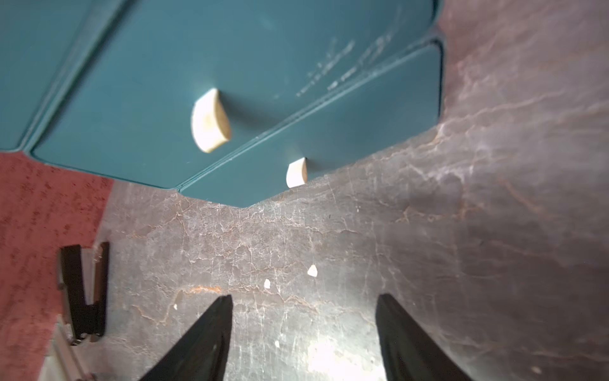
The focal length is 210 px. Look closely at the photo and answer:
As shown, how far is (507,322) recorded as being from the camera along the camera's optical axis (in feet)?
0.36

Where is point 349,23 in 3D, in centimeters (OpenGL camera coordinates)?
(1.8, 5.5, -7.7)

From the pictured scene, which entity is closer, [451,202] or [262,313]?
[451,202]

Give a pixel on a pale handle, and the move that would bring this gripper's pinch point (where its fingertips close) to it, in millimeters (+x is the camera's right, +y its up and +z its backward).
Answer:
(211, 120), offset (-37, 76, 9)

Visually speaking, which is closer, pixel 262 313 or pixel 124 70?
pixel 124 70

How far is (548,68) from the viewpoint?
12.3 cm

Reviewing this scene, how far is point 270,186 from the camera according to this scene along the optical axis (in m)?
0.19

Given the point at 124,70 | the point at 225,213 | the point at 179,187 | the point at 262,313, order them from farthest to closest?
the point at 225,213 > the point at 262,313 > the point at 179,187 > the point at 124,70

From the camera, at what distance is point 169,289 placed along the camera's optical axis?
273mm

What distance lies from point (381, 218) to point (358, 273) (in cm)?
4.0

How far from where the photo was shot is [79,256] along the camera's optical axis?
14.47 inches

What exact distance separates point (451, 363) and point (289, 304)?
13.3 cm

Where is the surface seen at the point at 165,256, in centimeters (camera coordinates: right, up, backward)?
(-18.7, -8.9, -29.4)

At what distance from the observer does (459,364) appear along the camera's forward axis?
0.12 meters

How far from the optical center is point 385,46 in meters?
0.09

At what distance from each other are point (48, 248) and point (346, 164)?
25.17 inches

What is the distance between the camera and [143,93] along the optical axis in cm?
8.6

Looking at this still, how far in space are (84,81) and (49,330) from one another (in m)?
0.67
